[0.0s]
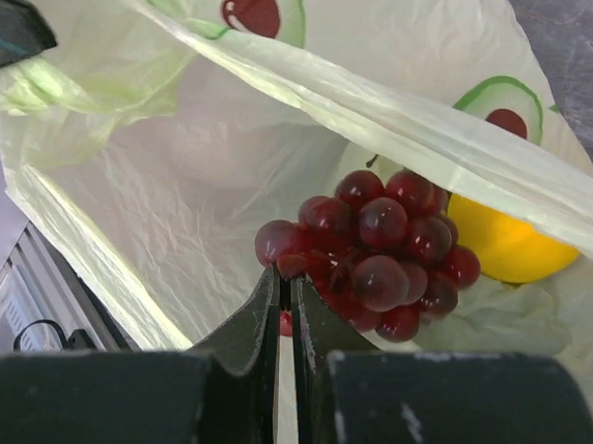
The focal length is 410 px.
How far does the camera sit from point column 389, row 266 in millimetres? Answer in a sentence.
The camera depth at point column 389, row 266 is 156 mm.

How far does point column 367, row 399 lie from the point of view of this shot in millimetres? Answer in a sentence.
Looking through the camera, point column 367, row 399 is about 31 mm away.

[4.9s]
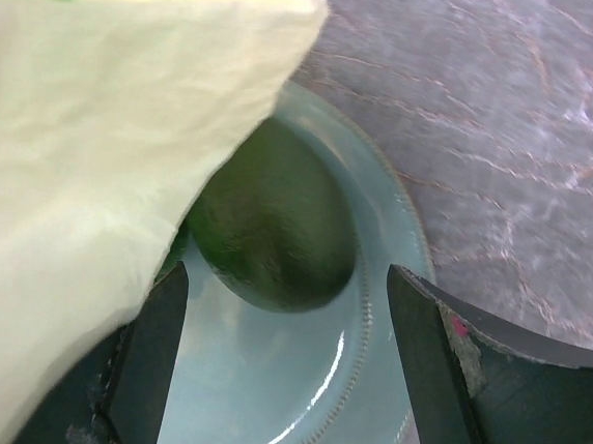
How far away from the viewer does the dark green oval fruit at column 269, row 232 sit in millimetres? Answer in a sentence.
The z-distance from the camera to the dark green oval fruit at column 269, row 232 is 139 mm.

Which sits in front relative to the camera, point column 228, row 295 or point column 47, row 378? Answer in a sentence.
In the comparison between point column 228, row 295 and point column 47, row 378, the closer to the camera is point column 47, row 378.

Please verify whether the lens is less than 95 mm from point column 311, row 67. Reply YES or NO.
NO

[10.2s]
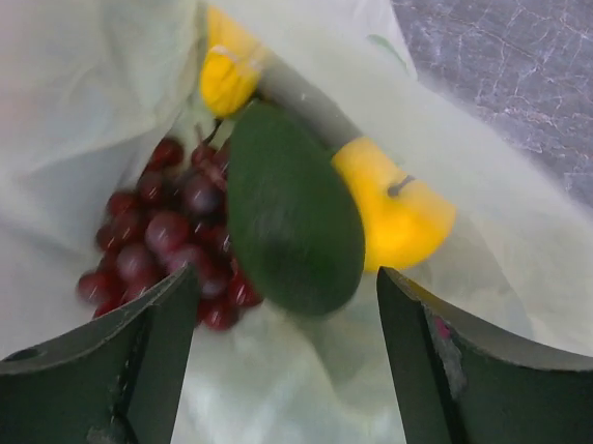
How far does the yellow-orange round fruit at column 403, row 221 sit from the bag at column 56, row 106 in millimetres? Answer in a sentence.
The 3D distance between the bag at column 56, row 106 and the yellow-orange round fruit at column 403, row 221 comes to 177 mm.

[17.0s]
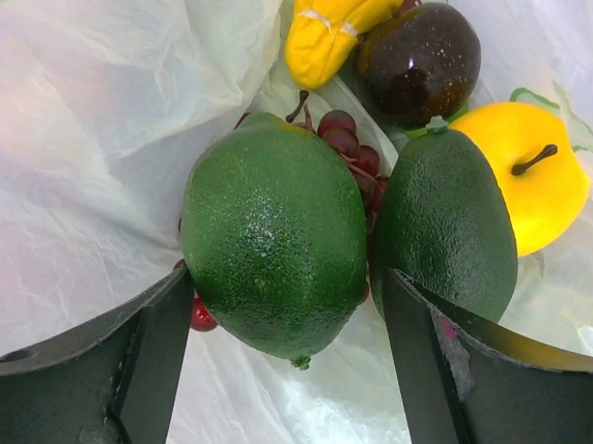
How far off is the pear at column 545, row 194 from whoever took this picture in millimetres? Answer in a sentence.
The pear at column 545, row 194 is at a depth of 175 mm.

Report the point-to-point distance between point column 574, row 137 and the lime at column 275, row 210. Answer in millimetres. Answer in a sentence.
The distance separating point column 574, row 137 and the lime at column 275, row 210 is roughly 215 mm.

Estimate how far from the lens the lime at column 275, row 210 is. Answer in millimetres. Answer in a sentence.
The lime at column 275, row 210 is at a depth of 127 mm.

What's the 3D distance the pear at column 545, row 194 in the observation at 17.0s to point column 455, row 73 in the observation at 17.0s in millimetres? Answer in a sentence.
The estimated distance from point column 455, row 73 in the observation at 17.0s to the pear at column 545, row 194 in the observation at 17.0s is 71 mm.

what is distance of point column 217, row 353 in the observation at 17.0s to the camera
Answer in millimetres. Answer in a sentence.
Point column 217, row 353 in the observation at 17.0s appears at a camera distance of 254 mm.

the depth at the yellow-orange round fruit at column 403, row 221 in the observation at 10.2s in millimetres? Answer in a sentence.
The distance between the camera and the yellow-orange round fruit at column 403, row 221 in the observation at 10.2s comes out to 199 mm.

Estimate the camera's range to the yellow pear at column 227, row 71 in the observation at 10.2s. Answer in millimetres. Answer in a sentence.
The camera is separated from the yellow pear at column 227, row 71 in the observation at 10.2s by 236 mm.

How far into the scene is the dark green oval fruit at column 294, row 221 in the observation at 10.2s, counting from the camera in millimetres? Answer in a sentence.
The dark green oval fruit at column 294, row 221 in the observation at 10.2s lies at roughly 166 mm from the camera.

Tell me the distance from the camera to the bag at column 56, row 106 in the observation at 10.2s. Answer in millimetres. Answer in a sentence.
The camera sees the bag at column 56, row 106 in the observation at 10.2s at a depth of 193 mm.

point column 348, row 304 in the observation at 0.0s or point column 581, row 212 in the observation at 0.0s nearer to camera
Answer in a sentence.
When point column 348, row 304 in the observation at 0.0s and point column 581, row 212 in the observation at 0.0s are compared by distance to the camera, the closer is point column 581, row 212 in the observation at 0.0s.

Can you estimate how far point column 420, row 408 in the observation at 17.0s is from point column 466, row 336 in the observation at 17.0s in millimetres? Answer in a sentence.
The 3D distance between point column 466, row 336 in the observation at 17.0s and point column 420, row 408 in the observation at 17.0s comes to 34 mm.

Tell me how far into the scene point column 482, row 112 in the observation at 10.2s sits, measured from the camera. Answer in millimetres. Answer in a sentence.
The distance between the lens and point column 482, row 112 in the observation at 10.2s is 277 mm.

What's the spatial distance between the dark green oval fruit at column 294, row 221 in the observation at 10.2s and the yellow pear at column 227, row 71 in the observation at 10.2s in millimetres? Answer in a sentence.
distance from the dark green oval fruit at column 294, row 221 in the observation at 10.2s to the yellow pear at column 227, row 71 in the observation at 10.2s is roughly 119 mm

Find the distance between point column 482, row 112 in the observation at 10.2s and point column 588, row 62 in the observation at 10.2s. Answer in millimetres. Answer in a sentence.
Measured point to point, point column 482, row 112 in the observation at 10.2s and point column 588, row 62 in the observation at 10.2s are 84 mm apart.

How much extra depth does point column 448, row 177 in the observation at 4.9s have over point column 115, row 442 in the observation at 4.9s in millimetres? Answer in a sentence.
Point column 448, row 177 in the observation at 4.9s sits deeper in the scene than point column 115, row 442 in the observation at 4.9s, by 102 mm.

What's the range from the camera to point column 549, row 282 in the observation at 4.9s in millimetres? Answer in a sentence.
Looking through the camera, point column 549, row 282 in the observation at 4.9s is about 182 mm away.

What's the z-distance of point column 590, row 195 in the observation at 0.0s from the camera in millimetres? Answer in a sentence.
In camera coordinates, point column 590, row 195 in the observation at 0.0s has a depth of 126 mm.

